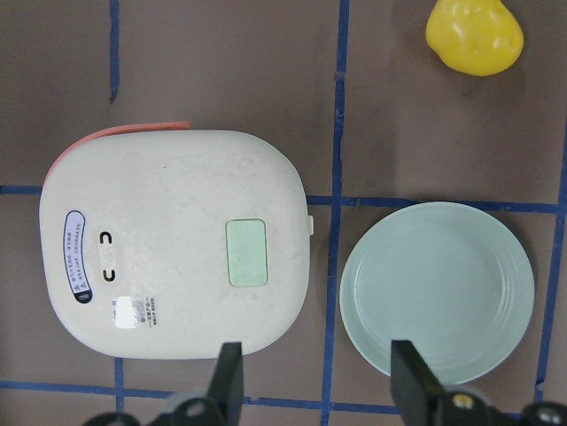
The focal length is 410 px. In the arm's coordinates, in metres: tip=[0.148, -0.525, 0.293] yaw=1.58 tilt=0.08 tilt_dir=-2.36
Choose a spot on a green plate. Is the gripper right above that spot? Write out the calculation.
Green plate: at (438, 277)
Where the gripper would land: (312, 284)
Error right in the picture ≈ 0.135 m
Error up in the picture ≈ -0.030 m
Picture right, in the arm's axes = (cos(yaw), sin(yaw)) = (cos(1.58), sin(1.58)) = (-0.009, 1.000)
Picture up, in the arm's axes = (-sin(yaw), cos(yaw)) = (-1.000, -0.009)
Move = error right * picture right + error up * picture up = 0.135 * (-0.009, 1.000) + (-0.030) * (-1.000, -0.009) = (0.029, 0.135) m
Goal = tip + move = (0.148, -0.525) + (0.029, 0.135) = (0.177, -0.390) m
Length of the move = sqrt(0.029^2 + 0.135^2) = 0.138 m
Lined up (within 0.02 m)? 0.138 >= 0.02, so no
